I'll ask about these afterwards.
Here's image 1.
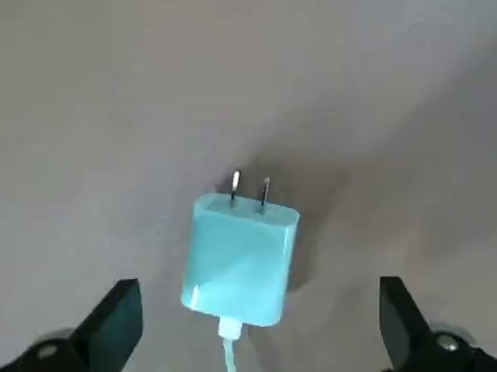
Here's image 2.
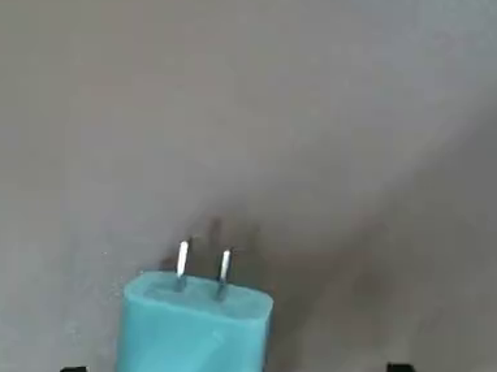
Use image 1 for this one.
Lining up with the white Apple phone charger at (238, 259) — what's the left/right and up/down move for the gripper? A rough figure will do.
left 10 mm and up 7 mm
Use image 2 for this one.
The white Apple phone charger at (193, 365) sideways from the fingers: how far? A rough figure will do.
left 12 mm
